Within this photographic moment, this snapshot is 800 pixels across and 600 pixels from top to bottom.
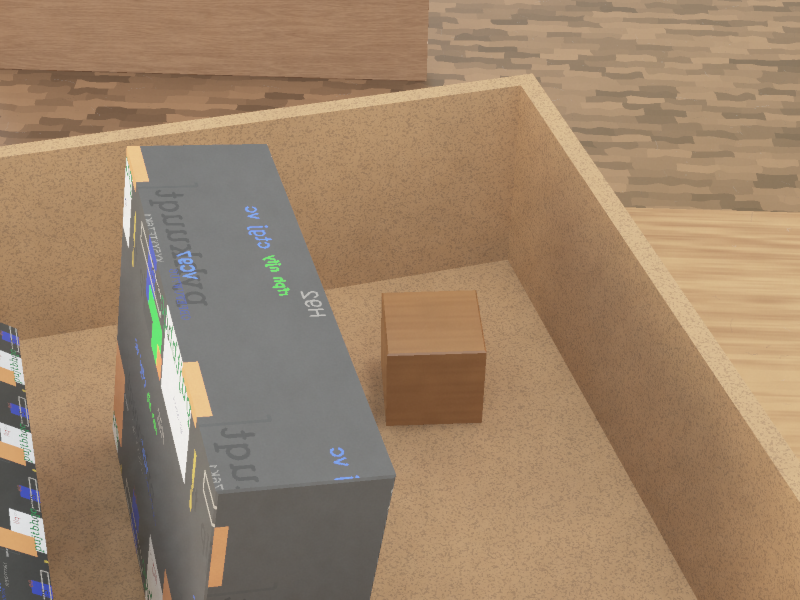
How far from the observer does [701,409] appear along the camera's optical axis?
62.7cm

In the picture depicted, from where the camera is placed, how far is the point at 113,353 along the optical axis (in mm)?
790

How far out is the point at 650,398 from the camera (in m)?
0.681

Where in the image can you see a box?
(237, 392)

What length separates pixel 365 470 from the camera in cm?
49.8

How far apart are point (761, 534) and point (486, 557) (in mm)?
142

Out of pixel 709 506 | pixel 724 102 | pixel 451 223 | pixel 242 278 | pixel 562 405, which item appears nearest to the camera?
pixel 242 278

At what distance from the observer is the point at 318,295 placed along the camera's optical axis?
22.52 inches

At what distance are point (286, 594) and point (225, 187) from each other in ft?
0.608

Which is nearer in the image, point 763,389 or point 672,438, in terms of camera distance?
point 672,438

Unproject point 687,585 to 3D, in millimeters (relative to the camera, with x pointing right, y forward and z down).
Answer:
(131, 672, 130)

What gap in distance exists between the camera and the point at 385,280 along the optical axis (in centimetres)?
84.2

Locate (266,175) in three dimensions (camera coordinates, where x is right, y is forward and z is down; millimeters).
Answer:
(-57, 634, -54)

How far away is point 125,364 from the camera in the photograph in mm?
675

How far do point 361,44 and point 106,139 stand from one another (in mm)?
1872

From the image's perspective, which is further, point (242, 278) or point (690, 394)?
point (690, 394)

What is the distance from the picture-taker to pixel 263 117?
2.484 feet

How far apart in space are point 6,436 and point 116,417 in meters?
0.119
